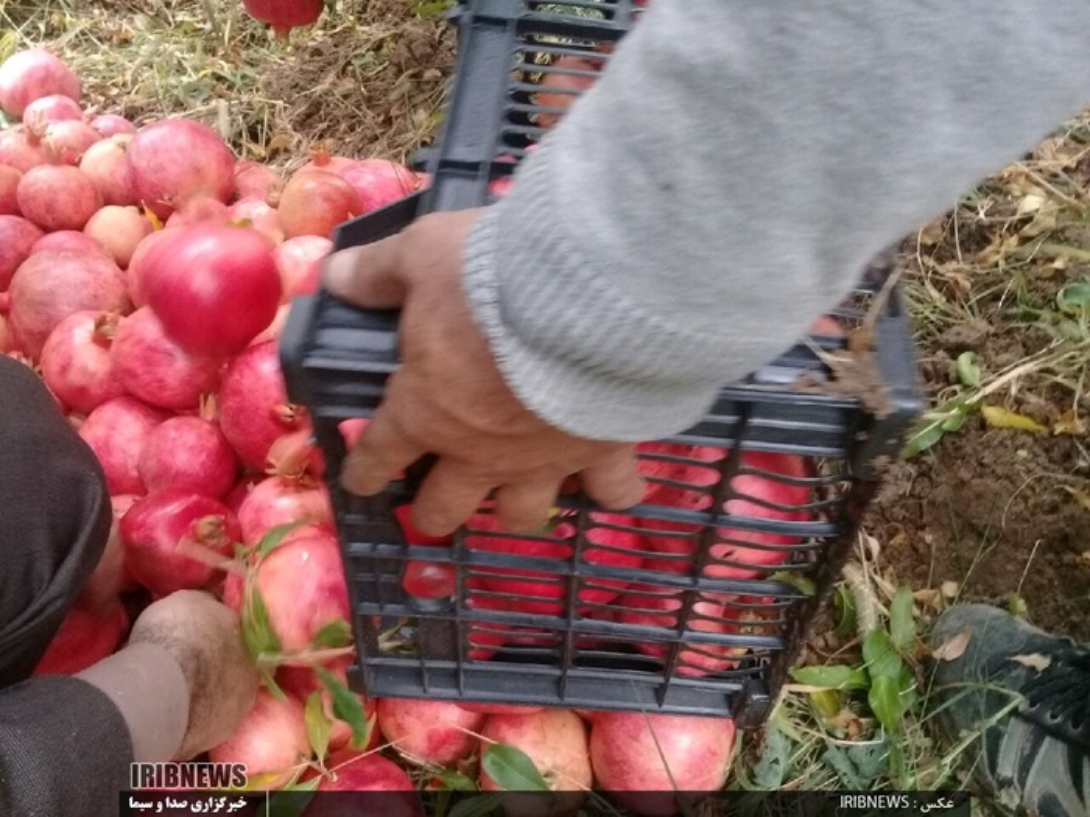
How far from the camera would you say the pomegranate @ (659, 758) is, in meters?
0.834 meters
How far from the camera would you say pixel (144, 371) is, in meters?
0.947 meters
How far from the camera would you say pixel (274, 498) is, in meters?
0.875 meters
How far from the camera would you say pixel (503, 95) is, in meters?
0.779 meters
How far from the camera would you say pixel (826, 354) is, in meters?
0.602 meters
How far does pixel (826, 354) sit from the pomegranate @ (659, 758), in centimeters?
33.4 centimeters
